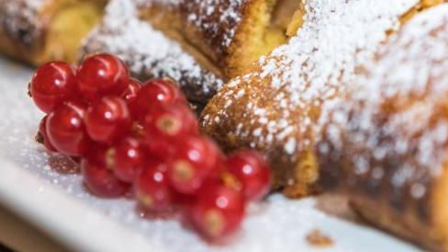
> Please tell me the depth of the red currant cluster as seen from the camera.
37.5 cm.
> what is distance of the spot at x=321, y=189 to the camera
37.4 cm.
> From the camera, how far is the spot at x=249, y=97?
39.0 cm.
